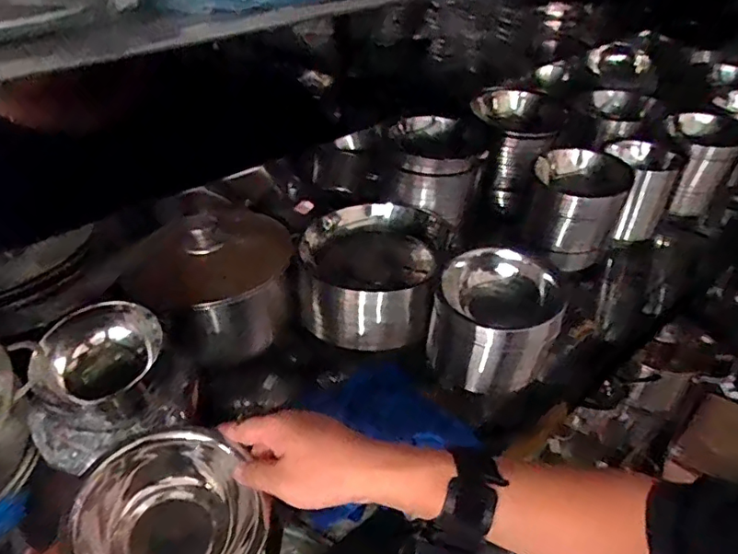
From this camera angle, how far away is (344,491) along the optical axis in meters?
0.375

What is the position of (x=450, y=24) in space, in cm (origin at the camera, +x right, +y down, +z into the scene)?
(17.8, -55.1, 115.2)

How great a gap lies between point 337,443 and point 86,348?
0.270 metres

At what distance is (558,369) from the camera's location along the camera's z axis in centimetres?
100.3

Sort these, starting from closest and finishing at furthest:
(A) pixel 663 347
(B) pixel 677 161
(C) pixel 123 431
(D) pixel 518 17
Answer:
(C) pixel 123 431 < (B) pixel 677 161 < (D) pixel 518 17 < (A) pixel 663 347

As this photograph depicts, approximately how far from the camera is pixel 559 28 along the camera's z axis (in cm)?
101.5

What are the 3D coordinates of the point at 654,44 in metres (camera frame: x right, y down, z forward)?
(0.552, -0.449, 1.021)

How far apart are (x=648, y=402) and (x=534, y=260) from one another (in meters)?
0.682

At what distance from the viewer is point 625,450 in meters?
1.206

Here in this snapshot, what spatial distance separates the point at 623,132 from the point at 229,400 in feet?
2.889

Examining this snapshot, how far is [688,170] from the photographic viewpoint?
0.787 metres

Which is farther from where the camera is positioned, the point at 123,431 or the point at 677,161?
the point at 677,161

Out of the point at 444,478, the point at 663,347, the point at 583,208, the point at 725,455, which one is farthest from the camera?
the point at 725,455

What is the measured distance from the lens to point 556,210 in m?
0.695

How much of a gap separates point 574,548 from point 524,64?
113.1 centimetres

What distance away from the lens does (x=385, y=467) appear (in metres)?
0.375

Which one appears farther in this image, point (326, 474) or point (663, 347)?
point (663, 347)

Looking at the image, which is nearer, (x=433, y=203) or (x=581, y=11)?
(x=433, y=203)

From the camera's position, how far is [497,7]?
1.005 meters

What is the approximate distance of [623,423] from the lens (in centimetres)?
113.4

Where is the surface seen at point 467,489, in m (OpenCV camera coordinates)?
(0.070, 0.150, 0.373)

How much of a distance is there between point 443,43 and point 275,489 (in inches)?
45.73

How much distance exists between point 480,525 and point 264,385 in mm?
760
